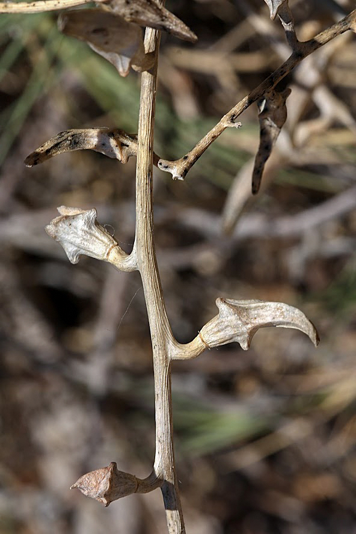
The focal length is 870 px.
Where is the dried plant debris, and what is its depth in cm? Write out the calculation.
Location: (251, 321)
Opposite edges: (202, 328), (306, 319)
Apparent span = √((306 − 202)² + (328 − 319)²) = 104 px
Real span ≈ 1.5 cm
Depth = focal length × real span ÷ apparent span = 870 × 1.5 ÷ 104 = 12.5 cm
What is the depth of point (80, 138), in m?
0.129
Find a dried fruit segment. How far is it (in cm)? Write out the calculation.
Location: (269, 131)
Opposite edges: (253, 193), (278, 92)
Apparent span = √((278 − 253)² + (193 − 92)²) = 104 px
Real span ≈ 1.7 cm
Depth = focal length × real span ÷ apparent span = 870 × 1.7 ÷ 104 = 14.2 cm
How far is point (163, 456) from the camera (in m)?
0.129
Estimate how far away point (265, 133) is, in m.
0.143
